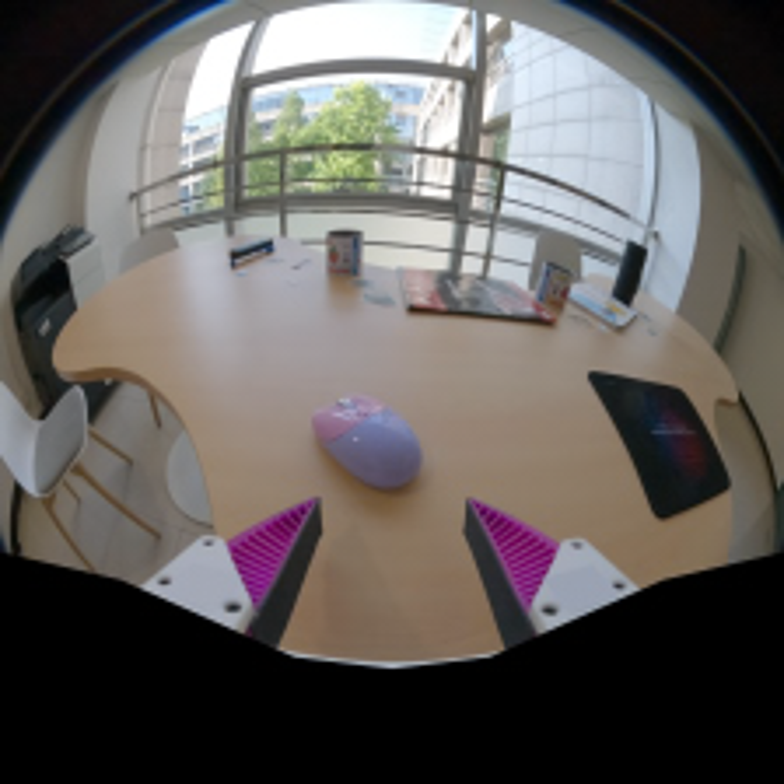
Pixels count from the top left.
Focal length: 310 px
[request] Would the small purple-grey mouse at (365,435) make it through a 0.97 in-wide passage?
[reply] no
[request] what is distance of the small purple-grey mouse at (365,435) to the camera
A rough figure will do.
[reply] 23 cm
